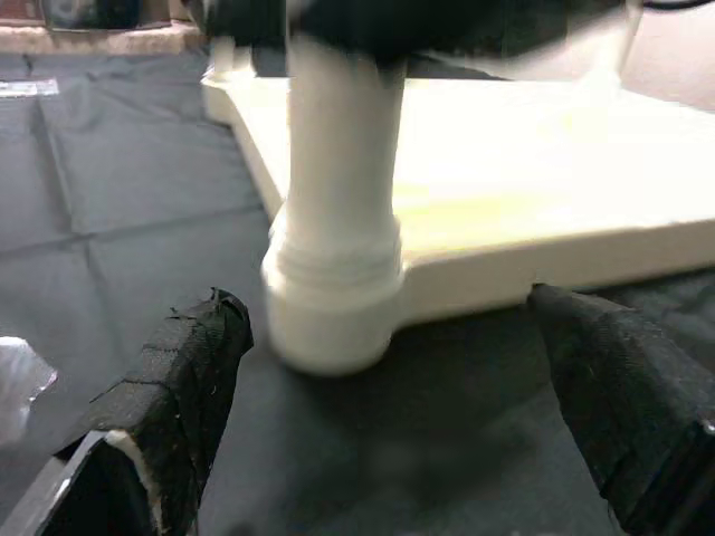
the surface at [112, 400] camera distance (centimetres) = 6
farther object (the surface at [276, 364] | the surface at [103, 441]) = surface at [276, 364]
Euclidean distance the surface at [38, 487] to the surface at [229, 375] (centimetres) = 4
the surface at [93, 302] distance from lens (centimetres) = 19
the surface at [38, 487] depth estimate (centimetres) = 5
the surface at [670, 284] distance from the surface at [112, 400] (centimetres) = 25
the surface at [93, 302] to the surface at [276, 364] dist (centimetres) = 9
